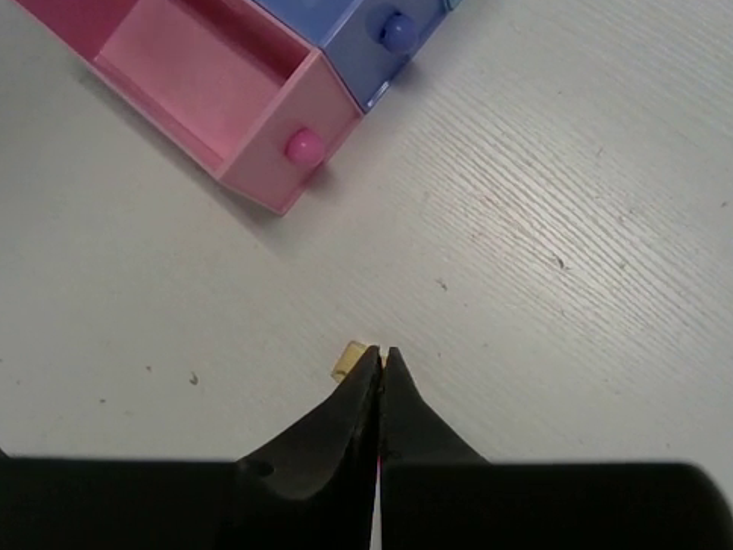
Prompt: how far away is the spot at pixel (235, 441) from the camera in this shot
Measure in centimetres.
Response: 33.2 centimetres from the camera.

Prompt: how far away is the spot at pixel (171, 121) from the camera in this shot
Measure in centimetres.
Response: 35.9 centimetres from the camera.

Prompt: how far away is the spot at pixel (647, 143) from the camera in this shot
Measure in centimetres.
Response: 29.6 centimetres from the camera.

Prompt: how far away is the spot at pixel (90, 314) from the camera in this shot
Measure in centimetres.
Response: 36.7 centimetres from the camera.

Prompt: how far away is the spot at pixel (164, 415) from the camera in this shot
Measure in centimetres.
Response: 34.6 centimetres from the camera.

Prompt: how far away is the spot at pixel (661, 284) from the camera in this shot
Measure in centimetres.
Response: 28.5 centimetres from the camera.

